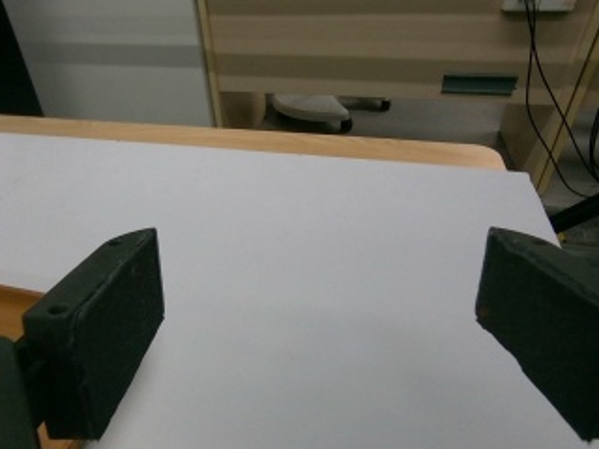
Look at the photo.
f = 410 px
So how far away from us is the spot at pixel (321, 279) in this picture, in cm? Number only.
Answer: 25.1
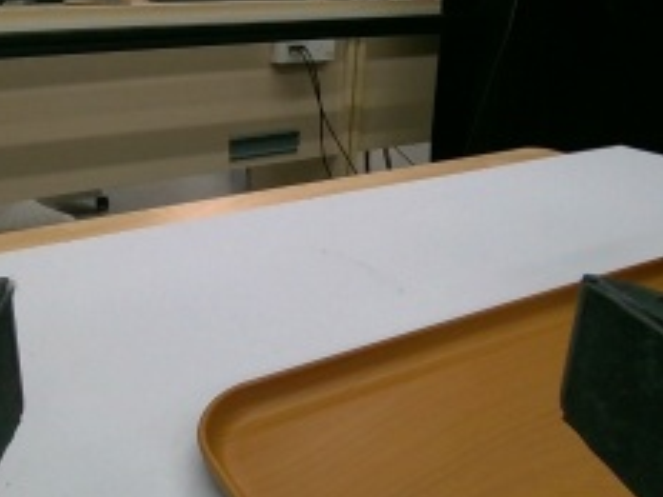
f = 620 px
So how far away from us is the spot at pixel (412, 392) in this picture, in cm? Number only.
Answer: 27.8
